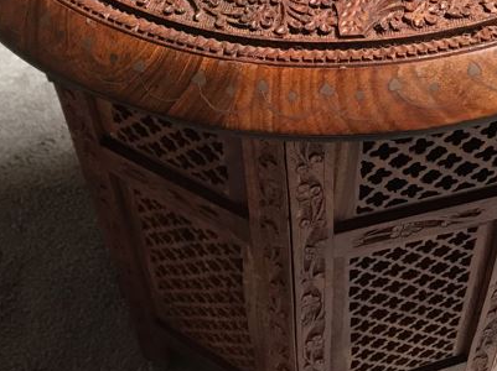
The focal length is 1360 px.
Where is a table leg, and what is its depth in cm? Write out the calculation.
Location: (113, 220)
Edges: (71, 89), (160, 364)
Size in pixels = √((160 − 71)² + (364 − 89)²) = 289 px
Physical size ≈ 21.5 cm
Distance from the camera = focal length × physical size ÷ size in pixels = 1360 × 21.5 ÷ 289 = 101.2 cm
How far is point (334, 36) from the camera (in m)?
0.794
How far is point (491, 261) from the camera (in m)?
0.977
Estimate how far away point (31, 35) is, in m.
0.821
